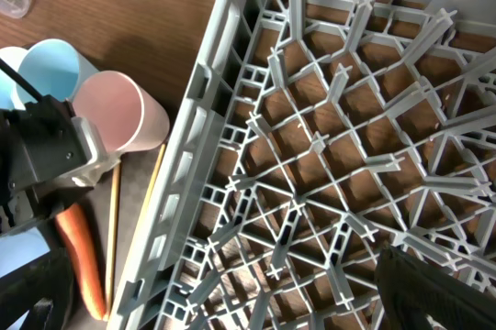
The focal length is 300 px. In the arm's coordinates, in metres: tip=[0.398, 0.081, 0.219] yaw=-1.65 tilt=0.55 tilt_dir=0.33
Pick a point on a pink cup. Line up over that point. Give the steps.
Pink cup: pixel (129, 117)
Going straight down, the gripper lands at: (275, 212)
Gap right in the image ≈ -0.147 m
Gap up in the image ≈ 0.098 m
Image right, in the arm's axes = (cos(yaw), sin(yaw)) = (cos(-1.65), sin(-1.65)) = (-0.079, -0.997)
Image up, in the arm's axes = (-sin(yaw), cos(yaw)) = (0.997, -0.079)
Move = gap right × image right + gap up × image up = -0.147 × (-0.079, -0.997) + 0.098 × (0.997, -0.079) = (0.109, 0.139) m
New position = tip + move = (0.398, 0.081) + (0.109, 0.139) = (0.507, 0.220) m
Length of the move = √(0.109² + 0.139²) = 0.177 m
Already lined up (within 0.02 m)? 0.177 ≥ 0.02, so no
